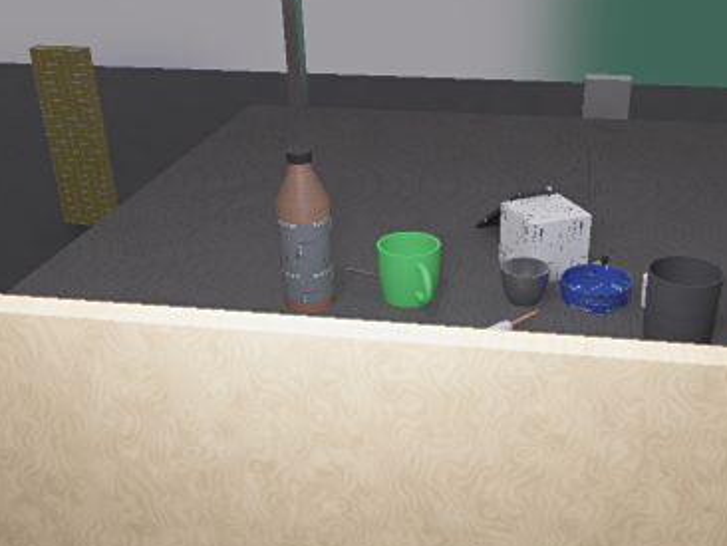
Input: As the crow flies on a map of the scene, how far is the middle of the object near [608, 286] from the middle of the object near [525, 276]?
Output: approximately 9 centimetres
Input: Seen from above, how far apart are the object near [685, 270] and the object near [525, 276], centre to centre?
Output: approximately 20 centimetres
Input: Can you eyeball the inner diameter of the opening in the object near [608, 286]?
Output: approximately 9 centimetres
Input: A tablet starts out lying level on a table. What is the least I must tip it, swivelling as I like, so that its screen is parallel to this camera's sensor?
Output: approximately 65°
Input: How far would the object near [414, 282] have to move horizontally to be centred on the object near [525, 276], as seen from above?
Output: approximately 15 centimetres
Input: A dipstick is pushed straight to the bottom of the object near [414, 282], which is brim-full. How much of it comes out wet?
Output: approximately 7 centimetres
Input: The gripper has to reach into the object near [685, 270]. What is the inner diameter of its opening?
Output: approximately 8 centimetres
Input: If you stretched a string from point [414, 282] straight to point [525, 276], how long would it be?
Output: approximately 14 centimetres
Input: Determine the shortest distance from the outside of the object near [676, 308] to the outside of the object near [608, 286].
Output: approximately 4 centimetres
